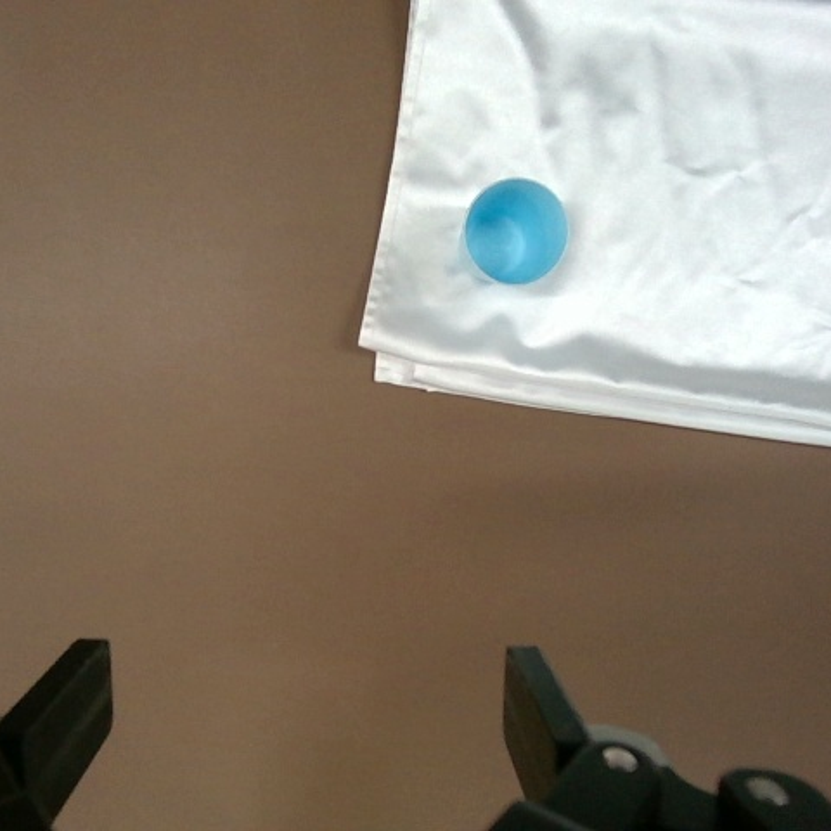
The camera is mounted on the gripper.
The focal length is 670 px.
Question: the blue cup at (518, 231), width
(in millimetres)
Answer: 72 millimetres

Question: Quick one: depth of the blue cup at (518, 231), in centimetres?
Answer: 47.9 centimetres

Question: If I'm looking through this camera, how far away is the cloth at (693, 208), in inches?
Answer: 21.8 inches

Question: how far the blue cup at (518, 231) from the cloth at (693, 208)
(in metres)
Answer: 0.184 metres

